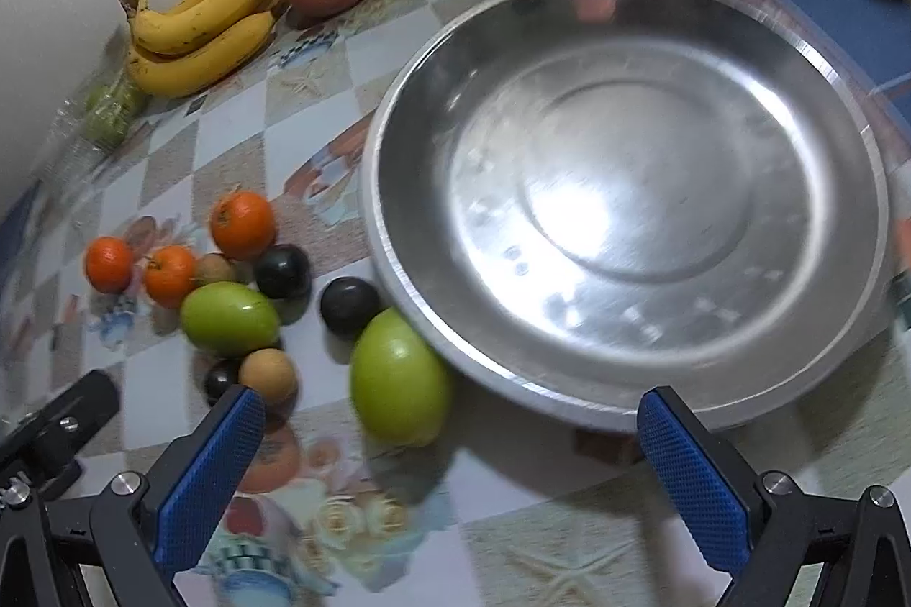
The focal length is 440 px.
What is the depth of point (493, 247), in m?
0.187
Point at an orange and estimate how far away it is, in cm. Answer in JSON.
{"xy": [243, 227], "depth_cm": 20.4}
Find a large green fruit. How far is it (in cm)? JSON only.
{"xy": [399, 386], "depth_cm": 13.9}
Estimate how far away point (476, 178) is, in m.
0.204
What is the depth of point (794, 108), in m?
0.161
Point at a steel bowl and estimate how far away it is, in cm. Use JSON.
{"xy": [623, 185], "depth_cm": 18.3}
